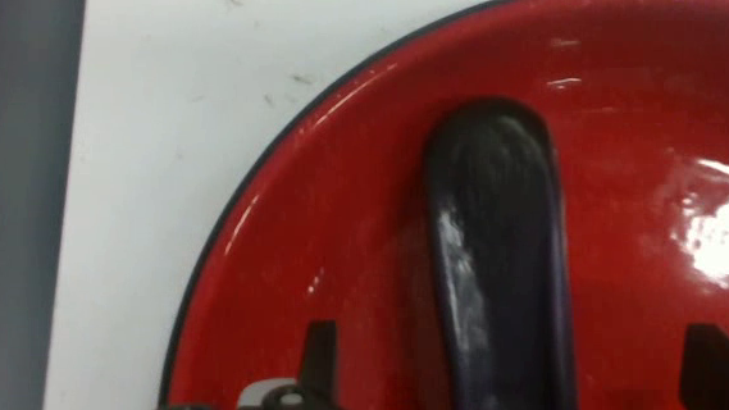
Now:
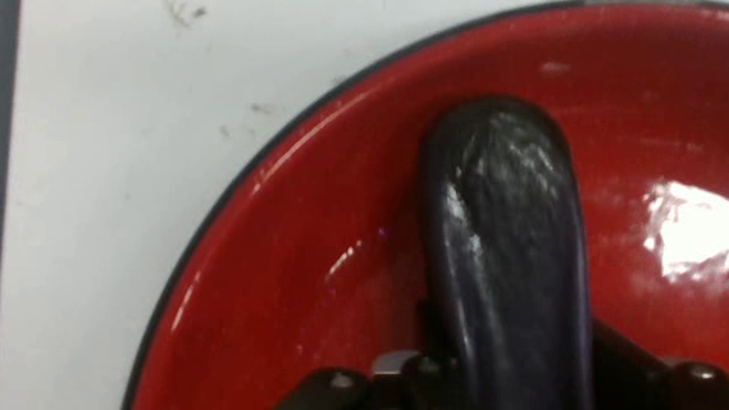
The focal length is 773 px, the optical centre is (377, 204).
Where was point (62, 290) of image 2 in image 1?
[118, 238]
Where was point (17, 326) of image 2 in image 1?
[77, 269]
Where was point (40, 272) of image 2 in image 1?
[99, 221]
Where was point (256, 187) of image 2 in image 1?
[296, 142]
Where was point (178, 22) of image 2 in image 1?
[229, 0]
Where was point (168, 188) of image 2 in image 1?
[215, 150]
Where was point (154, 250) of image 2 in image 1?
[201, 204]
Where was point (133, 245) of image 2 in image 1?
[183, 199]
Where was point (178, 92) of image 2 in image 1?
[227, 64]
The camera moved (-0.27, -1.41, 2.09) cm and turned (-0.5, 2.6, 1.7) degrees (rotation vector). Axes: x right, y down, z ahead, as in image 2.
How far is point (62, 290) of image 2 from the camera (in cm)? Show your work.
In image 1: (118, 238)
Lens distortion: small
Without the rotation = (118, 238) rotated by (0.5, -2.6, -1.7) degrees = (80, 240)
Shift in y = 240 - 290 = -50 px
Pixels from centre = 240 - 204 = 36 px
Depth = (focal length * move down - pixels from centre * move ahead) / shift = (773 * (-1.41) - 36 * 2.09) / (-50) = (-1089.93 - 75.24) / (-50) = -1165.17 / (-50) = 23.3 cm
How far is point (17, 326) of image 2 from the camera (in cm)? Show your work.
In image 1: (77, 269)
Lens distortion: small
Without the rotation = (77, 269) rotated by (0.5, -2.6, -1.7) degrees = (38, 273)
Shift in y = 273 - 326 = -53 px
Pixels from centre = 273 - 204 = 69 px
Depth = (focal length * move down - pixels from centre * move ahead) / shift = (773 * (-1.41) - 69 * 2.09) / (-53) = (-1089.93 - 144.21) / (-53) = -1234.14 / (-53) = 23.3 cm
